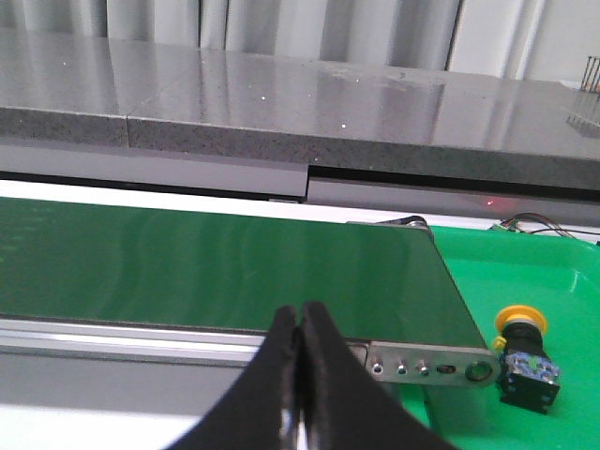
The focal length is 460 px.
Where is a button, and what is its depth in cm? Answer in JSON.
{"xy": [524, 352], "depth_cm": 34.0}
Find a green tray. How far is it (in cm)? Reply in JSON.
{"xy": [562, 280], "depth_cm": 48.8}
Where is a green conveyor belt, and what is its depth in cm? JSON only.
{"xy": [187, 262], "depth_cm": 33.8}
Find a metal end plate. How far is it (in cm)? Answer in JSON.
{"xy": [431, 368], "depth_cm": 28.0}
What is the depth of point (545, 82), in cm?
109.4
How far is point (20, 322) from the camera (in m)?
0.273
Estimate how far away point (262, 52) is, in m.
1.105
